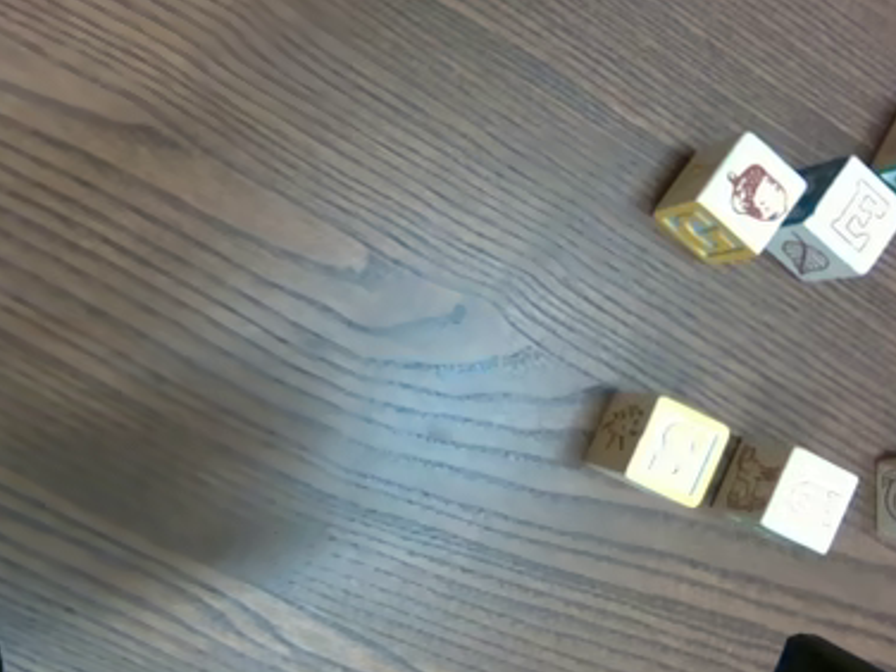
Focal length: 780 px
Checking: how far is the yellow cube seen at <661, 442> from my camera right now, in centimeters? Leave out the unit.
26
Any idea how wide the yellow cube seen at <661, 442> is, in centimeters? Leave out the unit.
4
